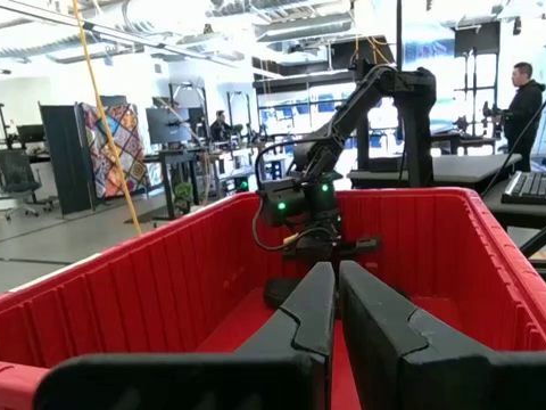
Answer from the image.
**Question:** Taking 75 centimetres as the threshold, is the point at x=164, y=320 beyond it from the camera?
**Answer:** no

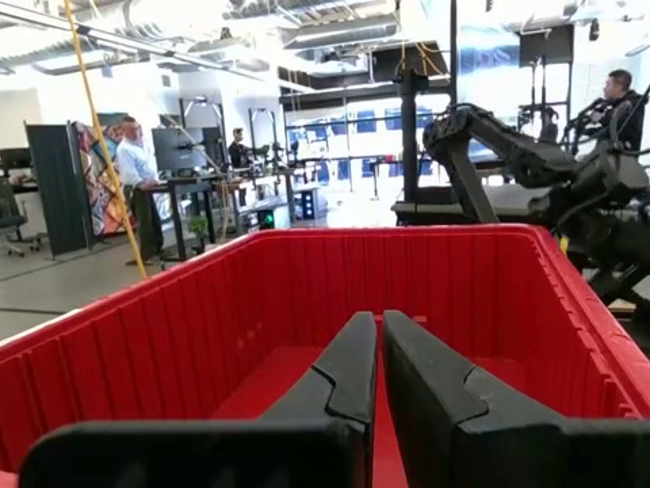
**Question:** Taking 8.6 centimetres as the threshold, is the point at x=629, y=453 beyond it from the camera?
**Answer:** no

